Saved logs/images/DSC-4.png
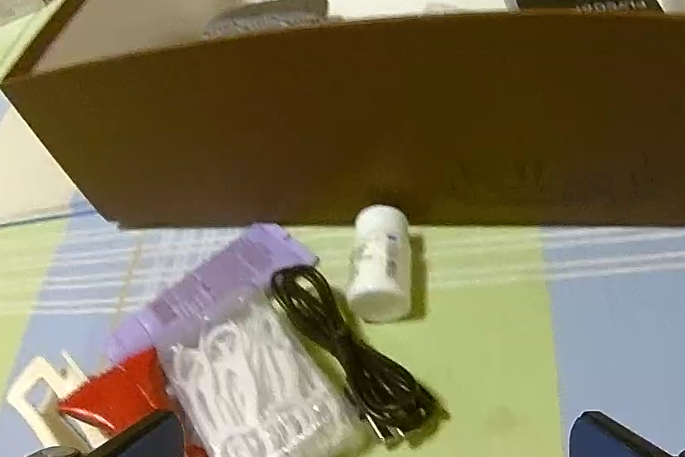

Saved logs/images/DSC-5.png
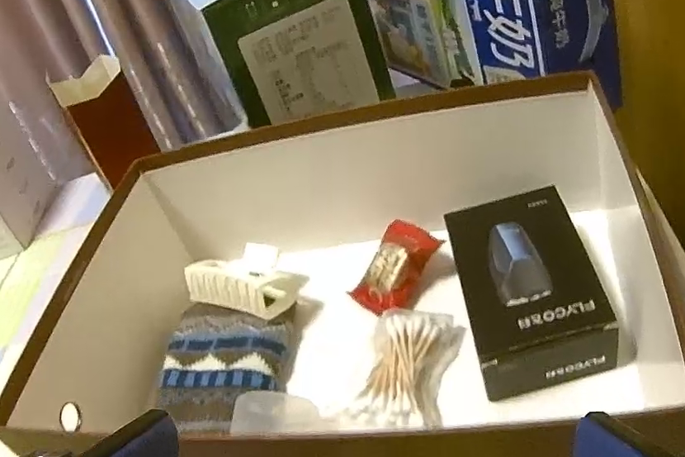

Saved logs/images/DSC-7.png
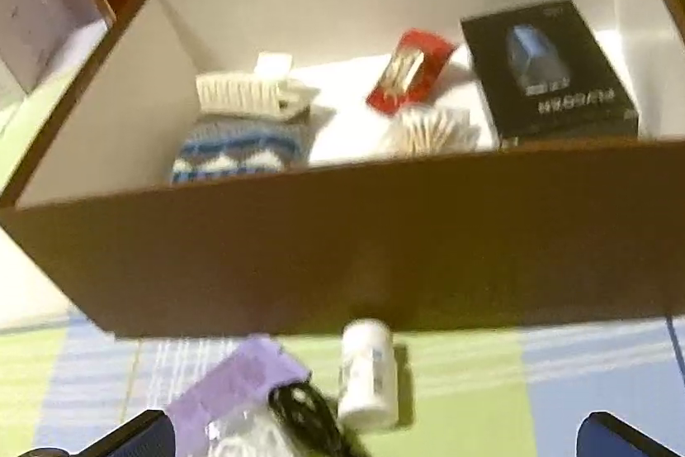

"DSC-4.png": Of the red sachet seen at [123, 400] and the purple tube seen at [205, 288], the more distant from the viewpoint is the purple tube.
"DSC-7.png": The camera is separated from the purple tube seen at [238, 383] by three hundred five millimetres.
